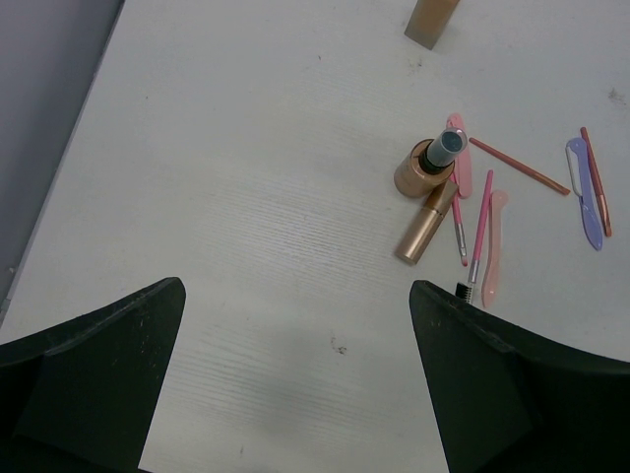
### Sweeping your eyes across from the right edge, would the rose-gold tube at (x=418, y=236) be seen after or before the midpoint?
before

### To get rid of the rose-gold tube with a single half-width crop, which side should I cut away, left or right?
right

### If the robot grabbed at the view's centre and missed the tan bottle at (x=427, y=167), on which side of the tan bottle at (x=427, y=167) did that attempt land, right or left?
left

